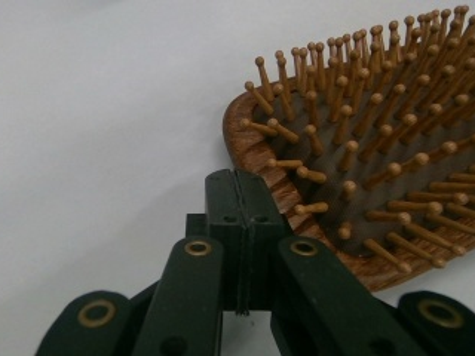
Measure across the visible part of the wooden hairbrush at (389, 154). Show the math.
Actual size ~ 7.7 cm
Endpoints: (357, 31), (420, 272)
Size in the image = sqrt((420 - 357)**2 + (272 - 31)**2) = 249 px
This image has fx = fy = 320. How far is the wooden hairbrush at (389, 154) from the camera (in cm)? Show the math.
Depth = focal length * actual size / size in the image = 320 * 7.7 / 249 = 9.9 cm
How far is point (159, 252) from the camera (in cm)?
10.8
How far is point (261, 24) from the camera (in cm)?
17.1
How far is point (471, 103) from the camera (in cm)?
10.3
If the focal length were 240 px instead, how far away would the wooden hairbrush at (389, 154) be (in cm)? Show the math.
Depth = focal length * actual size / size in the image = 240 * 7.7 / 249 = 7.4 cm
